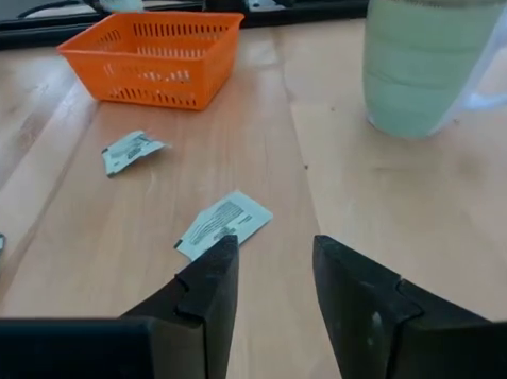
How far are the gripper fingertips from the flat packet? Estimated at 0.113 m.
